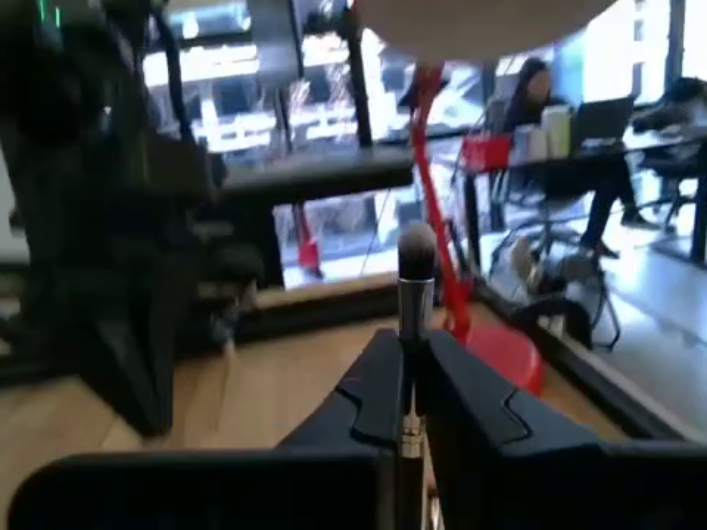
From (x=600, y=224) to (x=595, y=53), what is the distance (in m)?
1.29

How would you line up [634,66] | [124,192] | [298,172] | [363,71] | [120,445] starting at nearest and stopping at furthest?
[124,192]
[120,445]
[298,172]
[363,71]
[634,66]

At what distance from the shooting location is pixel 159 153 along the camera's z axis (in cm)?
21.9

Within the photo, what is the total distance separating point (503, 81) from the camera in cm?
263.7

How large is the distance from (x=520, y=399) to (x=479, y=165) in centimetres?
233.9

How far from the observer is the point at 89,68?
247 millimetres

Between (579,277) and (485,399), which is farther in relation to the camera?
(579,277)

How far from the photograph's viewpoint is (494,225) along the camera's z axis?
302.5 centimetres

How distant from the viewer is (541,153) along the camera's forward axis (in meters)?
2.26

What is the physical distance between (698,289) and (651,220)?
93.8cm

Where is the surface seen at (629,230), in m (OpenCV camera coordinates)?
(1.990, -0.249, 3.351)

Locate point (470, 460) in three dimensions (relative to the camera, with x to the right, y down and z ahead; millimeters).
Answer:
(17, 28, 67)

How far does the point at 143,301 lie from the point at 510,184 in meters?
2.68

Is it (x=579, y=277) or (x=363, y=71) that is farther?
(x=579, y=277)

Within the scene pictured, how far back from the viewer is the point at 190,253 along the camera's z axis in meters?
0.27

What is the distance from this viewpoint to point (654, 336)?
212.2cm

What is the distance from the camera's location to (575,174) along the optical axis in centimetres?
263.5
